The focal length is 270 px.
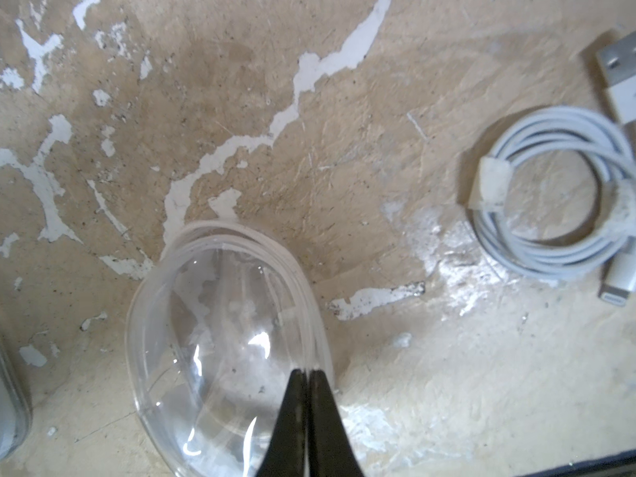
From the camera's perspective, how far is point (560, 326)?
0.113m

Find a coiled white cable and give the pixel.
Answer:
[562, 198]

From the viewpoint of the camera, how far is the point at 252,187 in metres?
0.119

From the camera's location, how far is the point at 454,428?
0.123 metres

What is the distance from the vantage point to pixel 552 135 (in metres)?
0.104

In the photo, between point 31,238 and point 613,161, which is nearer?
point 613,161

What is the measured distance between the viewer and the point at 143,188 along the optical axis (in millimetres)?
125

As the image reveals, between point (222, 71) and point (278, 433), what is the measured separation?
128 mm

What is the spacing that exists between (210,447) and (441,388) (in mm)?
113

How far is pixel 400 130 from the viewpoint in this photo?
111mm

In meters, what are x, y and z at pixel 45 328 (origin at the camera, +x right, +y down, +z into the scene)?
(-0.150, 0.046, 0.140)

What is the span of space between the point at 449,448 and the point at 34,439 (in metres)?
0.227

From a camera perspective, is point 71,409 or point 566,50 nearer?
point 566,50

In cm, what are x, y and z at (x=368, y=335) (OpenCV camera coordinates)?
(2.2, 4.1, 12.2)

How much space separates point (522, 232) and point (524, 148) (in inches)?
1.21

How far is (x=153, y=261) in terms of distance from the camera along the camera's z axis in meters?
0.129

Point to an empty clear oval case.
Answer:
[224,330]

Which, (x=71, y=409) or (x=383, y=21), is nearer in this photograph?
(x=383, y=21)

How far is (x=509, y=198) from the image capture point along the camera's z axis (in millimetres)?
110
